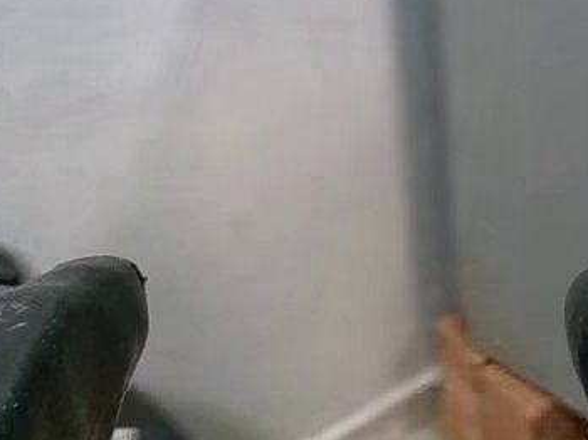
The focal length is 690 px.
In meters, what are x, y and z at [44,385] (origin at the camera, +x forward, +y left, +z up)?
(0.068, 0.025, -0.016)

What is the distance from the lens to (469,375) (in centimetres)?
81.7

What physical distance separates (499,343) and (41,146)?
521mm

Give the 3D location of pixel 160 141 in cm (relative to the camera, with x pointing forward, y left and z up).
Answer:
(62.1, 11.9, 6.9)

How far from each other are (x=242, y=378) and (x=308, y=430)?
0.521 feet

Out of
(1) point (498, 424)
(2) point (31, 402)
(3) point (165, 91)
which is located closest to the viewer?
(2) point (31, 402)

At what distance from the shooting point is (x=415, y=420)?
95.7 centimetres

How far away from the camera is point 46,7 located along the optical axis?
1.720ft

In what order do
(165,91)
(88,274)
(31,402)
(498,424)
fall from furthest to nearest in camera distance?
(498,424) > (165,91) > (88,274) > (31,402)

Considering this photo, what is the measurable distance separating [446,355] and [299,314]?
192 mm

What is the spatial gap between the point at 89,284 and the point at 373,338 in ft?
2.790

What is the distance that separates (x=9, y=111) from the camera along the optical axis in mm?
540

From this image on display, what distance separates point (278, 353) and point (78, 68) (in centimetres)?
42.2

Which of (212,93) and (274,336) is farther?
(274,336)

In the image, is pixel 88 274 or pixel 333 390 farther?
pixel 333 390

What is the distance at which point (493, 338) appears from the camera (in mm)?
770

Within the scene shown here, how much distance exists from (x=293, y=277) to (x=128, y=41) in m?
0.340

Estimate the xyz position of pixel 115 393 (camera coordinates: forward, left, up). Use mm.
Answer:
(93, 24, -24)

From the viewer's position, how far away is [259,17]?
0.624m

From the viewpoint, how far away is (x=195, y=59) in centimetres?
60.7

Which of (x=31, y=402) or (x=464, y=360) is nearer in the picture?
(x=31, y=402)

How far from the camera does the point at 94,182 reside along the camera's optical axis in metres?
0.602

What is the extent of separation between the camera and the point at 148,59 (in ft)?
1.916
